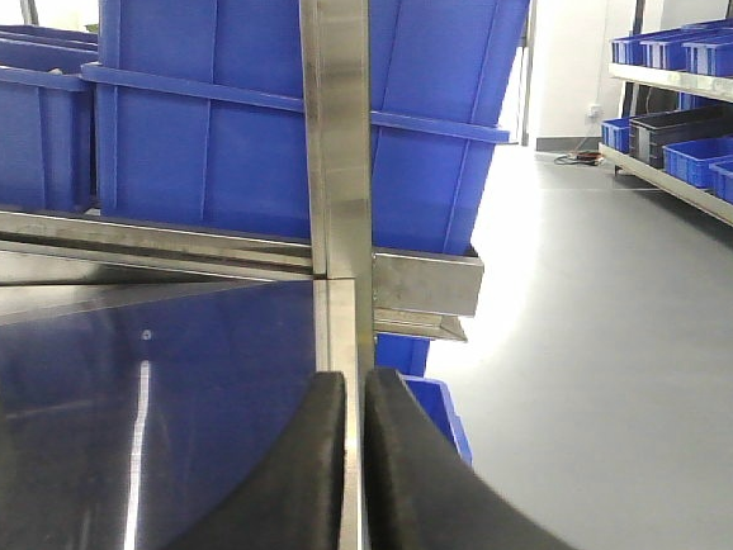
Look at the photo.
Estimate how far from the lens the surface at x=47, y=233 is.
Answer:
69.5 cm
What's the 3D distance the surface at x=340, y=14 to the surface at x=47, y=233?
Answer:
40.4 cm
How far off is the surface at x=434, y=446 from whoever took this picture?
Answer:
8.9 cm
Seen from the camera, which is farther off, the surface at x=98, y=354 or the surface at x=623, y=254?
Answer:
The surface at x=623, y=254
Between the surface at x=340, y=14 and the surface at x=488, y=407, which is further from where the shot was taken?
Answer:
The surface at x=488, y=407
